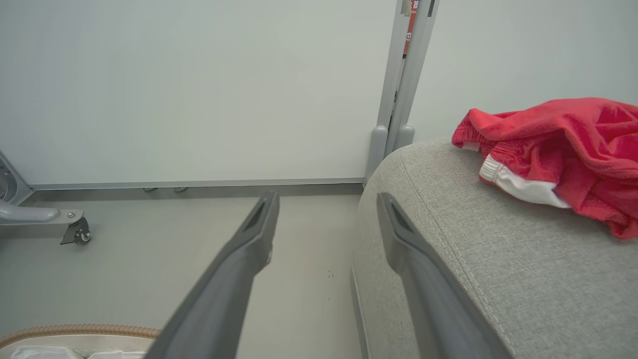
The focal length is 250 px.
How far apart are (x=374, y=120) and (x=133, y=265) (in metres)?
0.646

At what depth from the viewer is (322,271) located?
537mm

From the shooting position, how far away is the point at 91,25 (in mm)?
427

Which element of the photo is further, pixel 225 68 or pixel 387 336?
pixel 225 68

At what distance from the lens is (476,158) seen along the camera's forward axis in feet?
0.888

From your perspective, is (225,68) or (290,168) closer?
(225,68)

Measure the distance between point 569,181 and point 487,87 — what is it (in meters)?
0.478

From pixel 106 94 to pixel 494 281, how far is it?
28.12 inches

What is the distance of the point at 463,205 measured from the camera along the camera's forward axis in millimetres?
229

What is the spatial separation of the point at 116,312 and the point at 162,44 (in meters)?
0.529

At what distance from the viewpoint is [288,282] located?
51.5cm

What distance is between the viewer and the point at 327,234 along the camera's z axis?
61.9cm

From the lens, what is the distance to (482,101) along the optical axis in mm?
574

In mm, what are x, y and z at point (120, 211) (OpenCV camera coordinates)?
(-553, 93, 666)

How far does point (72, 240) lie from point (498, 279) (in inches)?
31.02

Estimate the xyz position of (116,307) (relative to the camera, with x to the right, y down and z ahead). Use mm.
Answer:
(-399, 256, 465)

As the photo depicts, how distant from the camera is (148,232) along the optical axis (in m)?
0.611

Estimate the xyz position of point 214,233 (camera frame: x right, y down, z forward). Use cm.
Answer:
(-26.4, 14.0, 61.4)

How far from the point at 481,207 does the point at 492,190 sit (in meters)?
0.025

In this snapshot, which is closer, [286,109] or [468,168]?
[468,168]

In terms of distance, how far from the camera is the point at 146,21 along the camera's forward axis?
433 millimetres

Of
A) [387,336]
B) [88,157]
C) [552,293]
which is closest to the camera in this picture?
[552,293]

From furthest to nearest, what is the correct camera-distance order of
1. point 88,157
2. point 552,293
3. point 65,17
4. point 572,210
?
1. point 88,157
2. point 65,17
3. point 572,210
4. point 552,293
